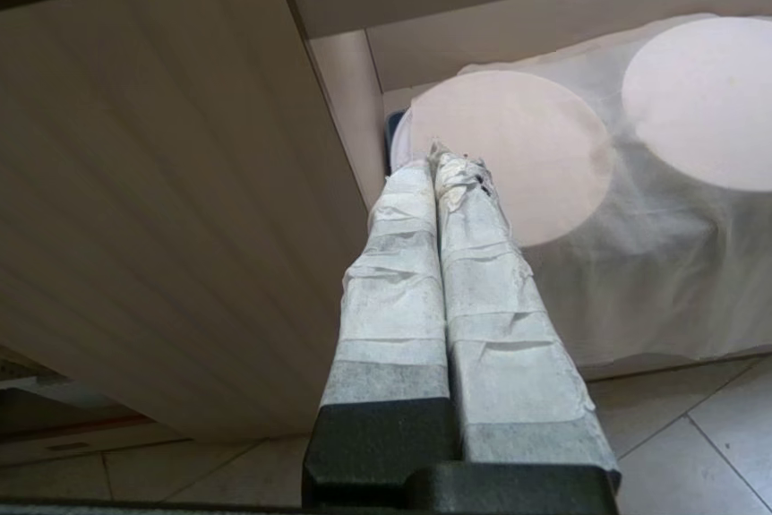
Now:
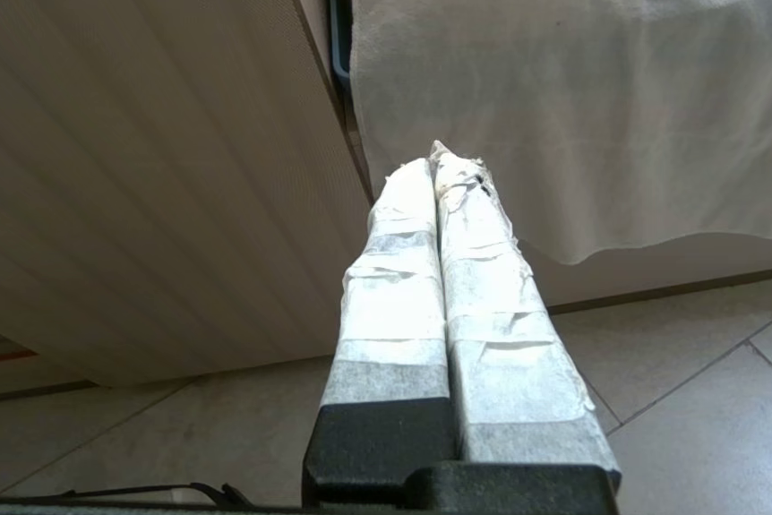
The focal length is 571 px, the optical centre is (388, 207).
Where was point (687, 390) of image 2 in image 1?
[639, 452]
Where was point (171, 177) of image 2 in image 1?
[299, 340]
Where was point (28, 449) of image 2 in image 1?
[142, 490]
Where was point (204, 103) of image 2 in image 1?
[331, 311]
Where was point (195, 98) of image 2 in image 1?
[327, 310]
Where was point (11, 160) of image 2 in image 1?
[206, 336]
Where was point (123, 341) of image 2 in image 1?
[230, 418]
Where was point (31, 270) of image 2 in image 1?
[189, 383]
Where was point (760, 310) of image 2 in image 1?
[695, 390]
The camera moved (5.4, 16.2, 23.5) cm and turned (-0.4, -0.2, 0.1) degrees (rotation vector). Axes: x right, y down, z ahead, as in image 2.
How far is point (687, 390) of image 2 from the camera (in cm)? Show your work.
In image 1: (639, 452)
Lens distortion: small
Without the rotation = (639, 452) rotated by (0.4, 0.2, -0.1) degrees = (641, 447)
Disparity in y = 447 − 390 = 57 px
Pixels from centre = 447 − 207 = 240 px
Depth = (focal length × move down − pixels from centre × move ahead) / disparity = (571 × 16.2 − 240 × 23.5) / 57 = (9250.2 − 5640) / 57 = 3610.2 / 57 = 63.3 cm
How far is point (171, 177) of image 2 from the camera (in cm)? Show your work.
In image 1: (299, 340)
Lens distortion: small
Without the rotation = (299, 340) rotated by (0.4, 0.2, -0.1) degrees = (301, 336)
Disparity in y = 336 − 177 = 159 px
Pixels from centre = 336 − 207 = 129 px
Depth = (focal length × move down − pixels from centre × move ahead) / disparity = (571 × 16.2 − 129 × 23.5) / 159 = (9250.2 − 3031.5) / 159 = 6218.7 / 159 = 39.1 cm
